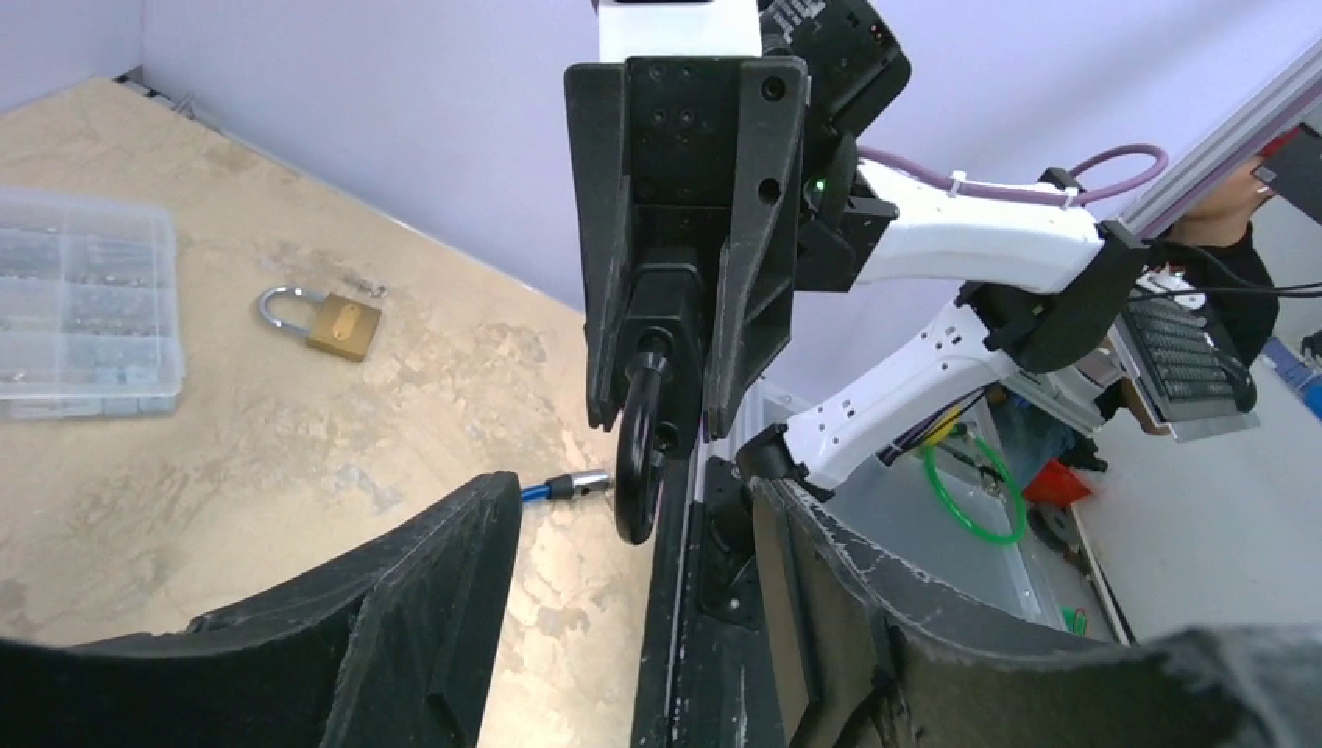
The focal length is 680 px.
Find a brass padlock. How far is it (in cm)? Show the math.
Position in the image: (346, 320)
Edge pixels: (259, 299), (373, 337)
Size in the image = sqrt((373 - 259)**2 + (337 - 299)**2) = 120 px
Real size ~ 10.6 cm
Depth = focal length * real size / size in the image = 680 * 10.6 / 120 = 60.1 cm
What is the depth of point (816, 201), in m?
0.343
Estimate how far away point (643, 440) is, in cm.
16.3
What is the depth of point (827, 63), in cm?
29.4
